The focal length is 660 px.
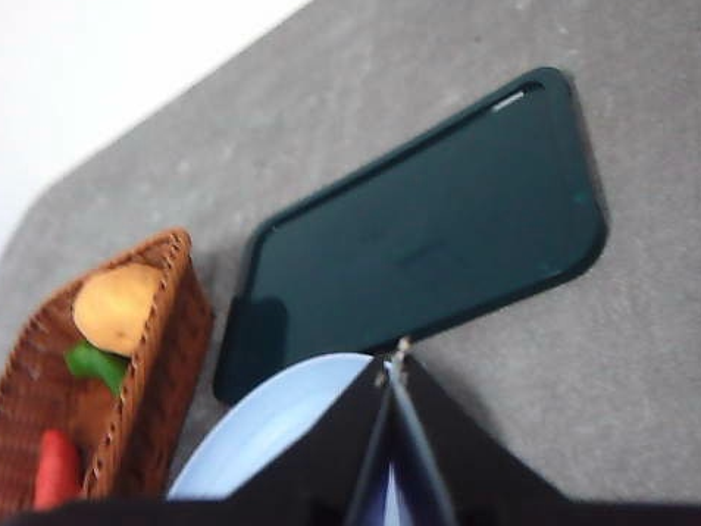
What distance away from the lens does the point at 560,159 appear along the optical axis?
1.153ft

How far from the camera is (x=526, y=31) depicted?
1.468 feet

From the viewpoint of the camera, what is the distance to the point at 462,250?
1.191 ft

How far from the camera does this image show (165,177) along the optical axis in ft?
2.477

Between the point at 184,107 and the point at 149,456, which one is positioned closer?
the point at 149,456

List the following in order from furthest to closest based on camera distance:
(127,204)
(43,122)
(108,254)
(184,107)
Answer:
(43,122) > (184,107) > (127,204) > (108,254)

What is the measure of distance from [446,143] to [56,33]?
632 mm

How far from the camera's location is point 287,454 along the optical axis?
0.300 feet

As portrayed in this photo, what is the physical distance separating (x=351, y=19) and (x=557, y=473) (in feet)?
1.708

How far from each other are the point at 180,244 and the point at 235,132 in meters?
0.257

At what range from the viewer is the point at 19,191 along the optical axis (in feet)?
3.551

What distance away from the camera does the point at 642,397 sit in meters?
0.260

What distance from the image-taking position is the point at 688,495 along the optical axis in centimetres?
23.1

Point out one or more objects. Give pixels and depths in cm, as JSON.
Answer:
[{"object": "blue plate", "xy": [265, 441], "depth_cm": 36.9}]

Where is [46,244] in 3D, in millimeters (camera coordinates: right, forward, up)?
(-399, 904, 25)

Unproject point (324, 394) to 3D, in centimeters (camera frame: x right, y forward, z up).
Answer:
(-1.4, 35.3, -6.9)

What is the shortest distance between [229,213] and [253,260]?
0.102 meters

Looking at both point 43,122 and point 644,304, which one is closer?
point 644,304
